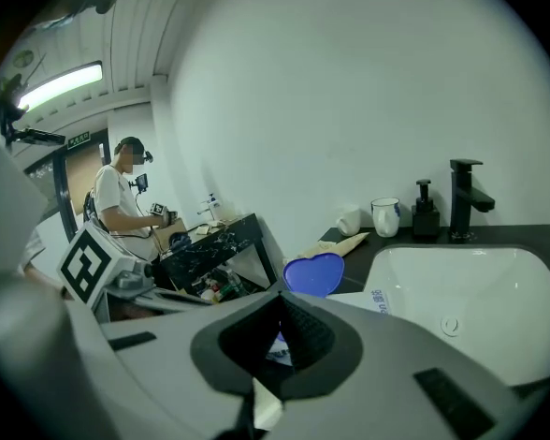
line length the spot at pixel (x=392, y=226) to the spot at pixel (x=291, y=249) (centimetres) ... 47.0
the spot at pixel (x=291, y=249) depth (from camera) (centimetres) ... 68.7
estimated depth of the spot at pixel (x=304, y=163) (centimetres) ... 47.4
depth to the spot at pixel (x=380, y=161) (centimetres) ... 31.1
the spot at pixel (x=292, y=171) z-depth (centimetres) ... 51.9
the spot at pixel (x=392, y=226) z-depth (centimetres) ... 28.8
